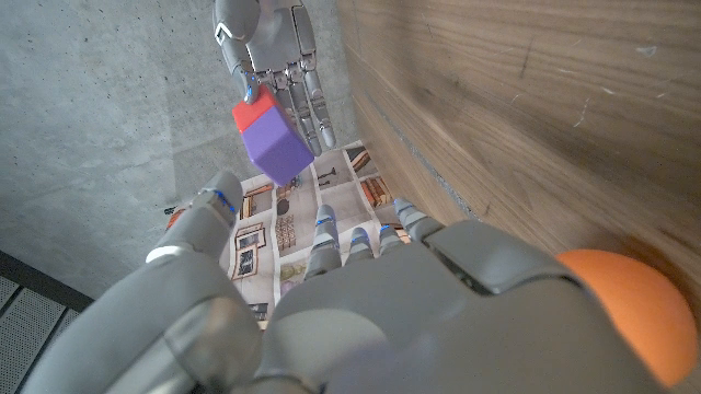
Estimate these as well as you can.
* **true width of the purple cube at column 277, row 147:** 0.055m
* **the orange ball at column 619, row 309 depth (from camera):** 0.130m
